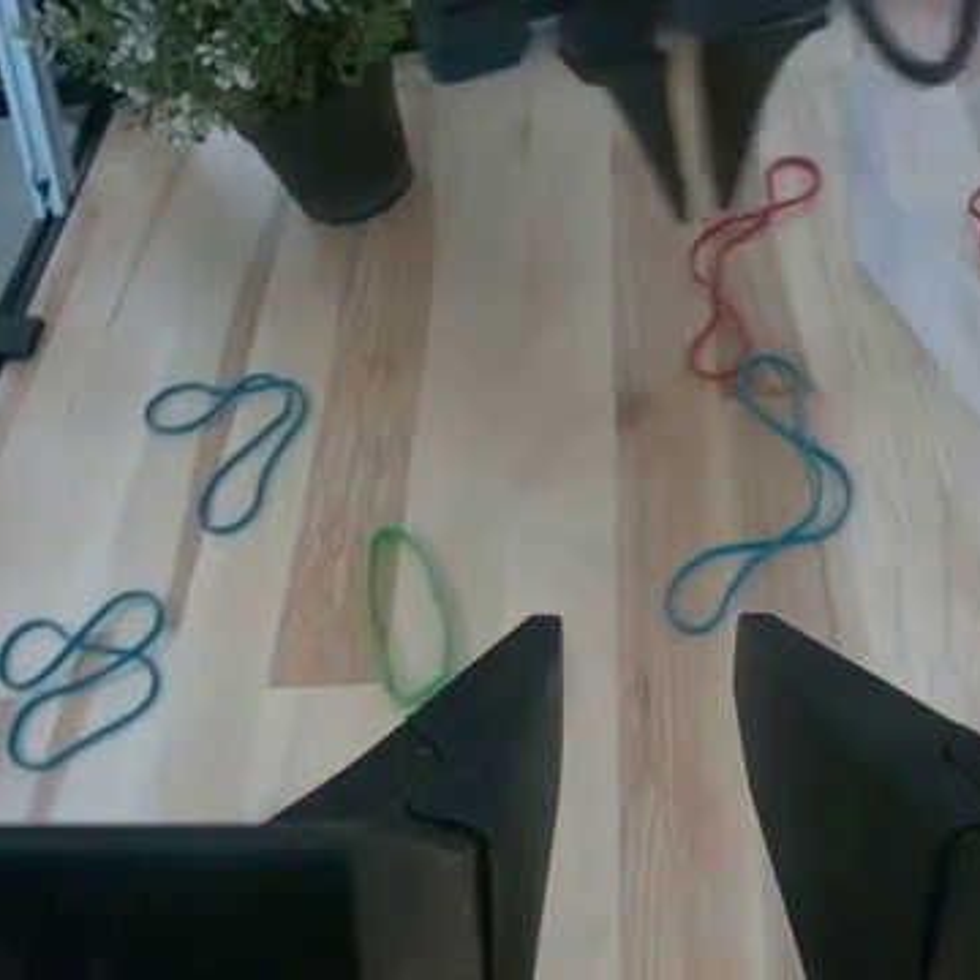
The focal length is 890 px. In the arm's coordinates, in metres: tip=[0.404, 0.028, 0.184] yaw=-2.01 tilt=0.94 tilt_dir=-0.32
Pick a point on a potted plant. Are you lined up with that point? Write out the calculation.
Potted plant: pixel (270, 69)
Spot straight below the gripper: (699, 897)
Error right in the picture ≈ -0.146 m
Error up in the picture ≈ 0.290 m
Picture right, in the arm's axes = (cos(yaw), sin(yaw)) = (cos(-2.01), sin(-2.01)) = (-0.425, -0.905)
Picture up, in the arm's axes = (-sin(yaw), cos(yaw)) = (0.905, -0.425)
Move = error right · picture right + error up · picture up = -0.146 · (-0.425, -0.905) + 0.290 · (0.905, -0.425) = (0.325, 0.009) m
Goal = tip + move = (0.404, 0.028) + (0.325, 0.009) = (0.729, 0.037) m
Distance to move = √(0.325² + 0.009²) = 0.325 m
Lined up (within 0.02 m)? 0.325 ≥ 0.02, so no
